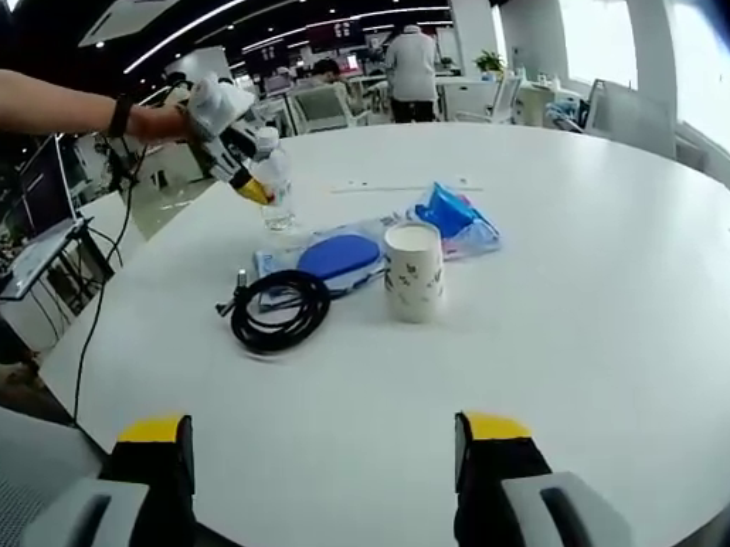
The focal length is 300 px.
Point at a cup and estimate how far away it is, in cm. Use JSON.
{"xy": [411, 271], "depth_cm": 25.9}
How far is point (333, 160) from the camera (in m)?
0.728
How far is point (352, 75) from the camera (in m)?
2.582
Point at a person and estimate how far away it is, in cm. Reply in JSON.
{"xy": [411, 67], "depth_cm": 180.0}
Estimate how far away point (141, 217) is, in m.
3.435
